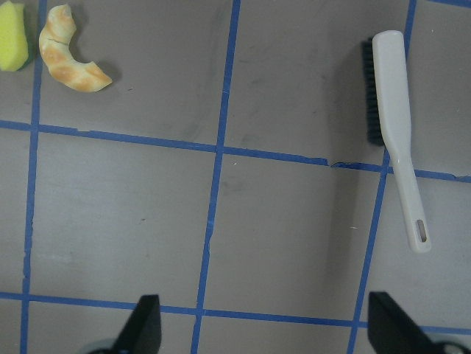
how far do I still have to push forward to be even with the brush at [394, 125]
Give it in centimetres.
The approach depth from the fingertips to the brush at [394, 125] is about 27.9 centimeters.

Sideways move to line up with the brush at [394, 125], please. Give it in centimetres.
The left/right displacement of the brush at [394, 125] relative to the tool tip is 18.6 centimeters to the right.

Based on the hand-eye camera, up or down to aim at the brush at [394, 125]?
For the jaws to point directly at the brush at [394, 125], the camera frame direction is up.

